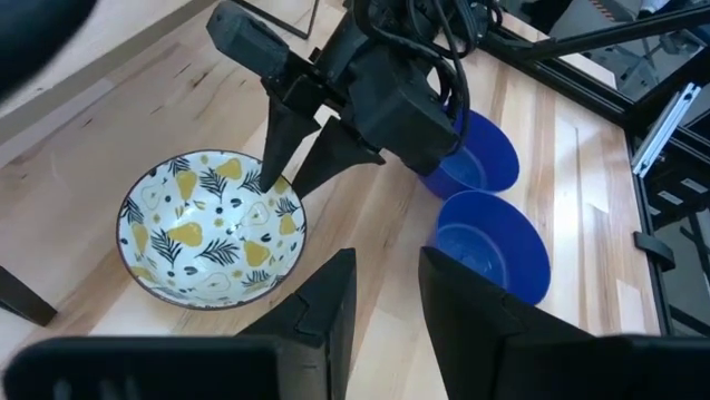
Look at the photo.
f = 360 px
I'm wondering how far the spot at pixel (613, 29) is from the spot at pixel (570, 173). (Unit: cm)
23.8
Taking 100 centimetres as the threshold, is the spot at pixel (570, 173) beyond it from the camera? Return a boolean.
false
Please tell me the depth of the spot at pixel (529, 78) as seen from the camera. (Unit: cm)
62.0
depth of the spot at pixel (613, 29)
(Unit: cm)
54.0
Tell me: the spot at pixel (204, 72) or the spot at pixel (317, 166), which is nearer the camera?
spot at pixel (317, 166)
